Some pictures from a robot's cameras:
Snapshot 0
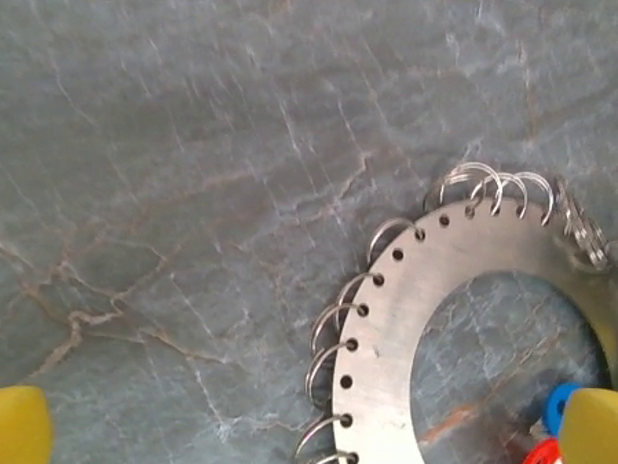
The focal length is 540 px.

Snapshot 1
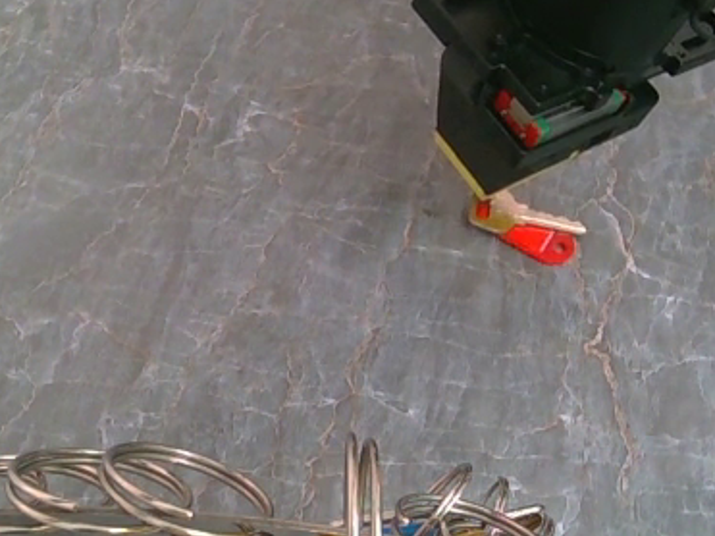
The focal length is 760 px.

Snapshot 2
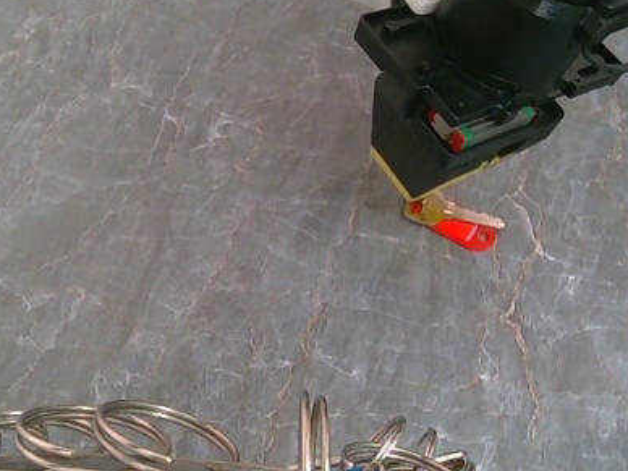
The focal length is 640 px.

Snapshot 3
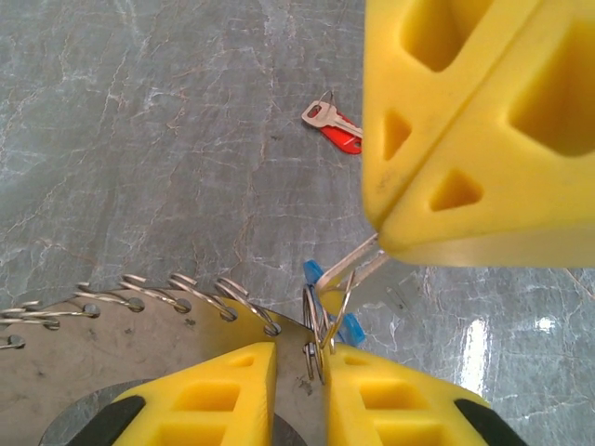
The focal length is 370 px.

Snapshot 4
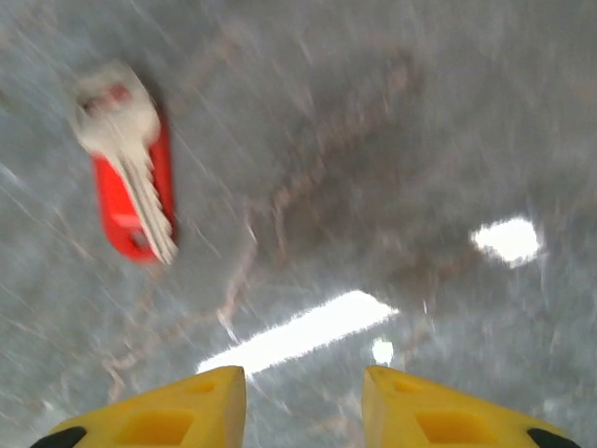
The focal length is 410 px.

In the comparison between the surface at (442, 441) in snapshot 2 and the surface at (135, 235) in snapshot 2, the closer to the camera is the surface at (442, 441) in snapshot 2.
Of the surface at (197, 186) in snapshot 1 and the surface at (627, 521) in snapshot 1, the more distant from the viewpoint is the surface at (197, 186) in snapshot 1.
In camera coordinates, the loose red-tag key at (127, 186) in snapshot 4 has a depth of 11.4 cm.
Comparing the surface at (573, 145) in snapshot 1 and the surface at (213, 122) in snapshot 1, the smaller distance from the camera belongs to the surface at (573, 145) in snapshot 1.
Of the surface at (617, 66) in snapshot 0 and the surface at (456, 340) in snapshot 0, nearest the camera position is the surface at (456, 340) in snapshot 0.
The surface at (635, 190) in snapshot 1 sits 35.8 cm from the camera.
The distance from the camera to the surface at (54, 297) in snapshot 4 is 13.5 cm.
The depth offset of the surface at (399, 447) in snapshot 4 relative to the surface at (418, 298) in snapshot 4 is -5.5 cm.
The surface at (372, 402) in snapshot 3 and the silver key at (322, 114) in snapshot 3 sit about 22.2 cm from each other.
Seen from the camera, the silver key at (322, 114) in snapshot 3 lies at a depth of 26.2 cm.
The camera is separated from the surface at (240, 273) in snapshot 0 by 17.1 cm.
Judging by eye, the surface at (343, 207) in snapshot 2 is 34.4 cm from the camera.
